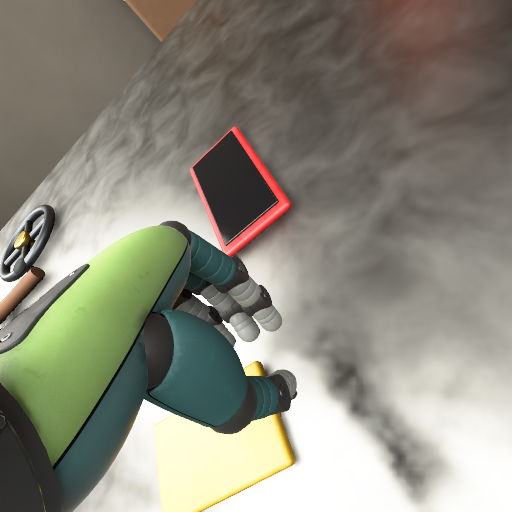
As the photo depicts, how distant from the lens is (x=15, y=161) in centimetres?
144.4

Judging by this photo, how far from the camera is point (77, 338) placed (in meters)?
0.08

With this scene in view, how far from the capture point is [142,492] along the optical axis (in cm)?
23.7

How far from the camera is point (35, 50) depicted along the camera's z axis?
123.3 centimetres

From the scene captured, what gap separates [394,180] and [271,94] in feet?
0.64

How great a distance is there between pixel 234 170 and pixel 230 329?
154mm

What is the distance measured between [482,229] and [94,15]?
1570 mm

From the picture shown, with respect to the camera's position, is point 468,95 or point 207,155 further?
point 207,155

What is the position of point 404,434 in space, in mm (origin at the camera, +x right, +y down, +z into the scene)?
(74, 89, 162)

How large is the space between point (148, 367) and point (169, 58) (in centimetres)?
63.9

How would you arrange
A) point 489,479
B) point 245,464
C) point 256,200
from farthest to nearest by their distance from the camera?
point 256,200
point 245,464
point 489,479

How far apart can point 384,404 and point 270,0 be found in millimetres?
512

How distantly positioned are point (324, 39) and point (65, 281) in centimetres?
35.7

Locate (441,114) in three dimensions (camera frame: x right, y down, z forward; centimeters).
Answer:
(12.8, -9.7, 22.4)

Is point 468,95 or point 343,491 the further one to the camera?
point 468,95

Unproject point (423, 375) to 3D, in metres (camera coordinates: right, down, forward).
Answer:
(0.086, 0.062, 0.168)

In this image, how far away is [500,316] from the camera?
16.0 cm

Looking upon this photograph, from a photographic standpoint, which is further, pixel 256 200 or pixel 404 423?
pixel 256 200

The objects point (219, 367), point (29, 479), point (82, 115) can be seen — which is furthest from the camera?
point (82, 115)

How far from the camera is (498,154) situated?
19.2cm

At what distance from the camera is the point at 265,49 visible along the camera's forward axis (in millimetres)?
400

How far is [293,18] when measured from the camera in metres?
0.39

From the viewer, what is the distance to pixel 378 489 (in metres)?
0.16
